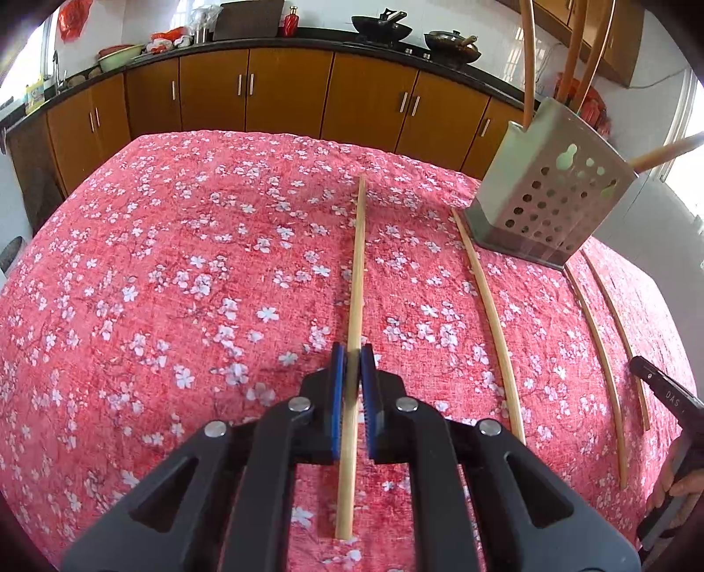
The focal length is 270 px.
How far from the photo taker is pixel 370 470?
0.325 ft

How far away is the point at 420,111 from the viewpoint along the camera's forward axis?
1.060 metres

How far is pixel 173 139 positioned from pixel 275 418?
35.8cm

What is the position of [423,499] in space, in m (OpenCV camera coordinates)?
(0.014, 0.042, 0.040)

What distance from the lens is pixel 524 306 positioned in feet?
0.602

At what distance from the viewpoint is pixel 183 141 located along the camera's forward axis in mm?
249

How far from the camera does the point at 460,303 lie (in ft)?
0.562

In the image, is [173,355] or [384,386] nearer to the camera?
[384,386]

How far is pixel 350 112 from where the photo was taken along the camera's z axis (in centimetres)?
107.7

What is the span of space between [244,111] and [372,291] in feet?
4.352

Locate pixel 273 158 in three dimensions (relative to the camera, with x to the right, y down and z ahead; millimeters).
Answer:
(-78, -131, 244)

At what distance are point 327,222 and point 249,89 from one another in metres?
1.238

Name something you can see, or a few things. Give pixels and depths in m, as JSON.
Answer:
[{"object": "pale wooden chopstick", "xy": [357, 264], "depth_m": 0.170}, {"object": "grey perforated holder", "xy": [555, 198], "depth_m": 0.170}, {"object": "red flowered cloth", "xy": [176, 286], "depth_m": 0.135}]

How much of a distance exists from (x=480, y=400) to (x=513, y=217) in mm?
153

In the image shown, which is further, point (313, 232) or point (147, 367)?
point (313, 232)

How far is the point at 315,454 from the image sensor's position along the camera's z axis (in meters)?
0.060

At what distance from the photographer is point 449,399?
5.01 inches

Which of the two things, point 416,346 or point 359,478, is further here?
point 416,346
